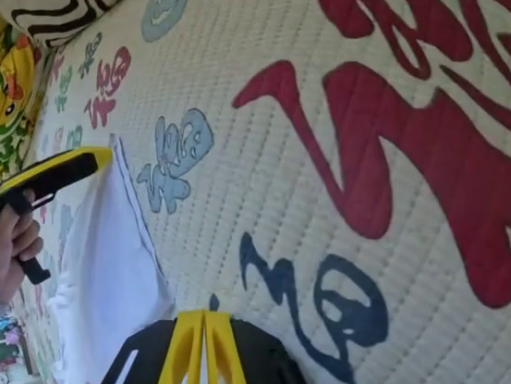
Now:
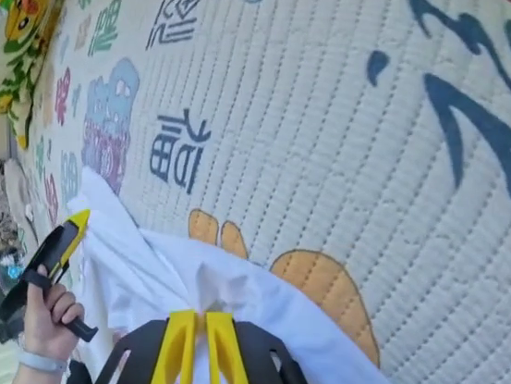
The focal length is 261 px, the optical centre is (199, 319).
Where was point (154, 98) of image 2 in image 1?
[101, 261]
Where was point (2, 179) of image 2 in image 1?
out of view
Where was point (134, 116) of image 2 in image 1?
[90, 265]
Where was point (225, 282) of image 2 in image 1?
out of view
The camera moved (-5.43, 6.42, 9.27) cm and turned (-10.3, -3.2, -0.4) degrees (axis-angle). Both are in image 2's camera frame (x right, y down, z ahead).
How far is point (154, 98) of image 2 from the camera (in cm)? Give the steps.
Match in image 1: (101, 261)
Lens distortion: too large to triangulate
Estimated depth ≈ 16.1 cm
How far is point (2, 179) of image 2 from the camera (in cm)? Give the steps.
Match in image 1: out of view, so can't triangulate
Estimated depth ≈ 110.7 cm
